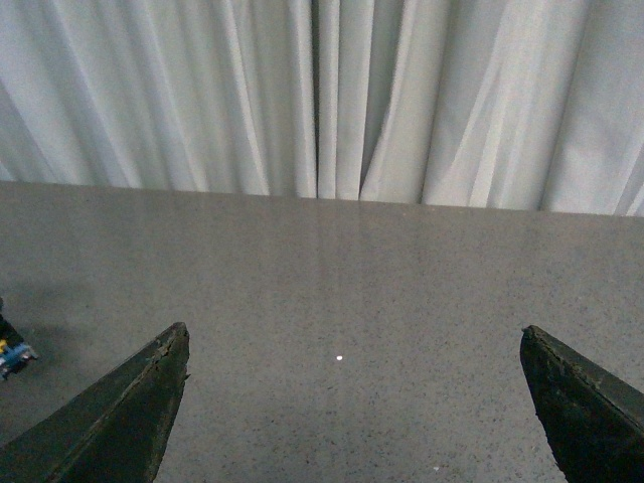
The curtain at 322,101 appears at a camera distance of 59 centimetres.
From the lens, the surface at 425,265 is about 52 centimetres away.
The surface at 107,253 is more remote from the camera than the surface at 497,338 by 16 centimetres.
